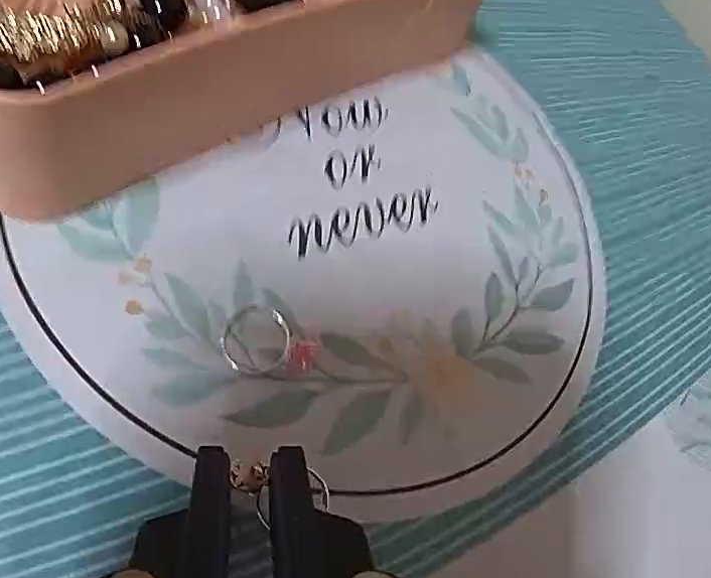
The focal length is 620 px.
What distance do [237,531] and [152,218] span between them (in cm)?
8.1

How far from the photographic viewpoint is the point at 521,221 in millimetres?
203

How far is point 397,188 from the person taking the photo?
18.8 centimetres

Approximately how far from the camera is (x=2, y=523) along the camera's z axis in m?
0.107

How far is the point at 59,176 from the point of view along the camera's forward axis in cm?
12.9

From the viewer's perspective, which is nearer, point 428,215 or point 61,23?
point 61,23

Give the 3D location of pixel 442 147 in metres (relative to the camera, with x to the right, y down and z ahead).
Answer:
(0.030, -0.047, 0.205)

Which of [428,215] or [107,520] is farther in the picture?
[428,215]

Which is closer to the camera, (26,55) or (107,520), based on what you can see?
(107,520)

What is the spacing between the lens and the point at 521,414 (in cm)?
16.8

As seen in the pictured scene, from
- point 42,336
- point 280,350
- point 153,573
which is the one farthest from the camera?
point 280,350

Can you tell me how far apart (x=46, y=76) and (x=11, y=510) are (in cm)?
11.4

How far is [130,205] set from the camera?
0.152m

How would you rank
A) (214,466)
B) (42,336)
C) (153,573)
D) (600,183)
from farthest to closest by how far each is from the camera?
(600,183) → (42,336) → (214,466) → (153,573)

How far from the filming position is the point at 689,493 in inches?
7.15

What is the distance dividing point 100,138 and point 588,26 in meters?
0.277

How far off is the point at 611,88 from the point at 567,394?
17.3 centimetres

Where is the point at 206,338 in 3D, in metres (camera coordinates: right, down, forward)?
(-0.035, 0.012, 0.144)

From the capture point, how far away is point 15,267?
0.133 metres

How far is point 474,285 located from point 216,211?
0.255 feet

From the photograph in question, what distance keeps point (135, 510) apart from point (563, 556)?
114 mm

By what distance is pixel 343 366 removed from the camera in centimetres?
15.4

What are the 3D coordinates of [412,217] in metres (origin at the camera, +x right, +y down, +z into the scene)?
(0.017, -0.021, 0.185)
